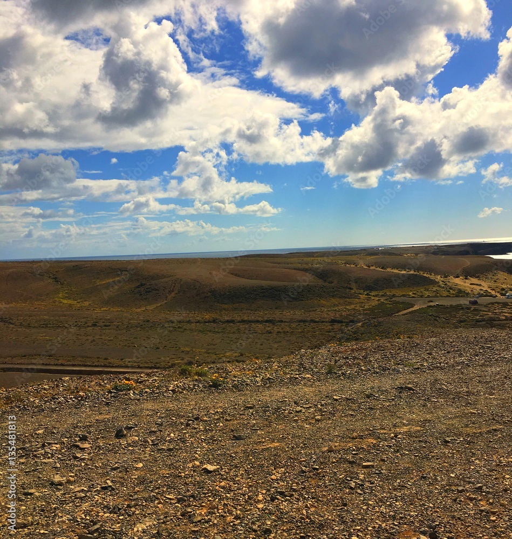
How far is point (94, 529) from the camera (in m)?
7.637
